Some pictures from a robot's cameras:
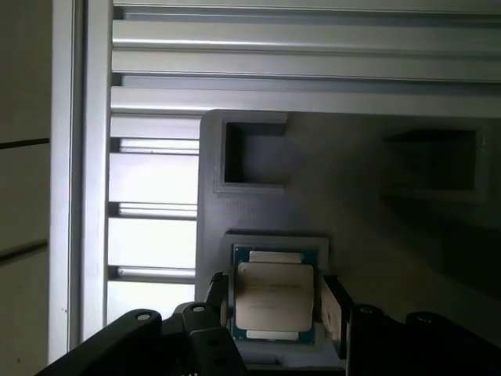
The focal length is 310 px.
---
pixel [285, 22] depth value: 18.5 cm
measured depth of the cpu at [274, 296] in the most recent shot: 16.7 cm
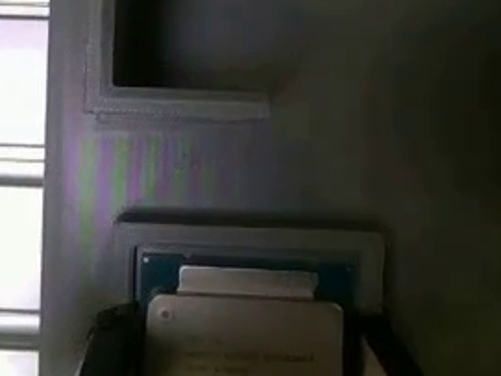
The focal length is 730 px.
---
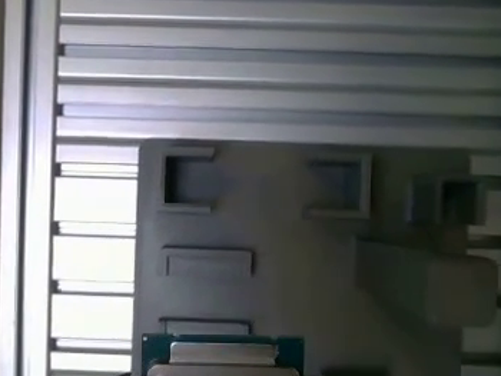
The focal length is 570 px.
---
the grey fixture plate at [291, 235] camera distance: 37.5 cm
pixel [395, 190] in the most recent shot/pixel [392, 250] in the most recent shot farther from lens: pixel [395, 190] in the most recent shot
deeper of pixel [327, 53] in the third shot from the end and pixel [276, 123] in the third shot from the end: pixel [327, 53] in the third shot from the end
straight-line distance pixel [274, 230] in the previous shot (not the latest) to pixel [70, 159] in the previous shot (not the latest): 4.8 cm
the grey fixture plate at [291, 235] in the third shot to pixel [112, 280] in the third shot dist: 12.2 cm
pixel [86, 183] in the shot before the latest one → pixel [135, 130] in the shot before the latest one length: 1.7 cm
